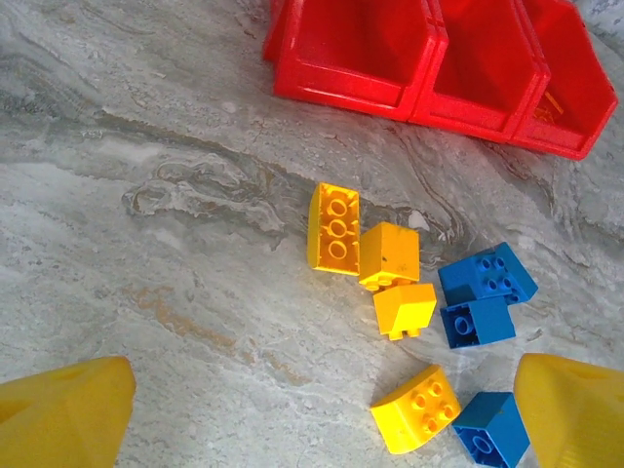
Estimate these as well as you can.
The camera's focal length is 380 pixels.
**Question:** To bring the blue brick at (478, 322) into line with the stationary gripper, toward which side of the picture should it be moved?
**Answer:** Left.

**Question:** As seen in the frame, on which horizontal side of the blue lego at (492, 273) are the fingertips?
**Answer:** Left.

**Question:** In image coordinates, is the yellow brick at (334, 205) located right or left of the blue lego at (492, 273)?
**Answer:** Left.

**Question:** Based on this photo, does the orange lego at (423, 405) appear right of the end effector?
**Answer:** Yes.

